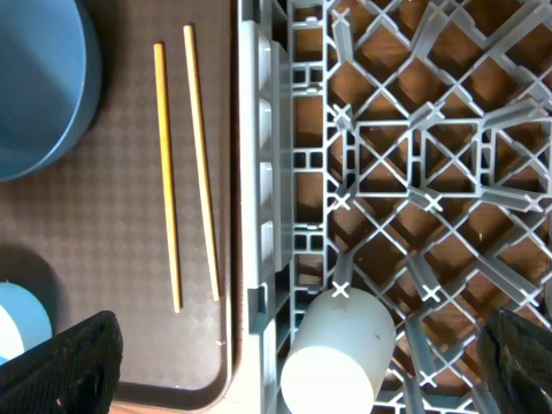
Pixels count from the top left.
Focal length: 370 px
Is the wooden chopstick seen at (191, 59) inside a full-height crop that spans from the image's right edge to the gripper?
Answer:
no
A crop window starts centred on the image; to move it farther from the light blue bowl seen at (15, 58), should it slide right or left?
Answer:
right
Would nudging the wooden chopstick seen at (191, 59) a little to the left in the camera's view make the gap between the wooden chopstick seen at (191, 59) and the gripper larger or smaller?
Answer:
larger
